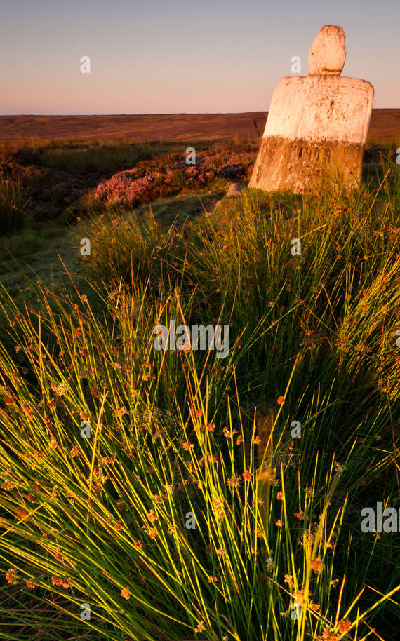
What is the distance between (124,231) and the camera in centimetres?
505

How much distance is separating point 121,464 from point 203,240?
9.88ft

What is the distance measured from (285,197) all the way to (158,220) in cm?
195

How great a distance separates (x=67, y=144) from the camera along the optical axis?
87.9 ft

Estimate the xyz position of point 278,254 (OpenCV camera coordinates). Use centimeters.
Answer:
(57, -47, 361)

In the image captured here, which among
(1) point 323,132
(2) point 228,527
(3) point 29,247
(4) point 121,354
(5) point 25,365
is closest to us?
(2) point 228,527

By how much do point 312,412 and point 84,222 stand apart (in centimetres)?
503

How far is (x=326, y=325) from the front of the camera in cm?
297

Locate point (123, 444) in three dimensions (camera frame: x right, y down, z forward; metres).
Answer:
(-0.30, 0.49, 1.87)

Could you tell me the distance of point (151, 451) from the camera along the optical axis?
1.94m

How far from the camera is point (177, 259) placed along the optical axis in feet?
14.9

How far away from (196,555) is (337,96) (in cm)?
587

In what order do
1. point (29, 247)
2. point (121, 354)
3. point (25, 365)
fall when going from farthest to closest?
point (29, 247) > point (25, 365) > point (121, 354)

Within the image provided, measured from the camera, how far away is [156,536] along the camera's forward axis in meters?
1.53

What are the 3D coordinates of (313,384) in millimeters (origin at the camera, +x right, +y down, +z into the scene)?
(639, 365, 2760)

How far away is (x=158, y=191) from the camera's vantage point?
9.52 m

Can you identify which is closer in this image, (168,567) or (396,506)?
(168,567)

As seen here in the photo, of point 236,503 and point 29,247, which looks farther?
point 29,247

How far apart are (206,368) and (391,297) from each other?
1237mm

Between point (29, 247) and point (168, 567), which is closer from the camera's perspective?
point (168, 567)

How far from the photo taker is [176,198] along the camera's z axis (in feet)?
28.2

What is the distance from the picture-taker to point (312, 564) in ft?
3.33

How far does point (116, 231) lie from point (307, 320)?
8.90 feet
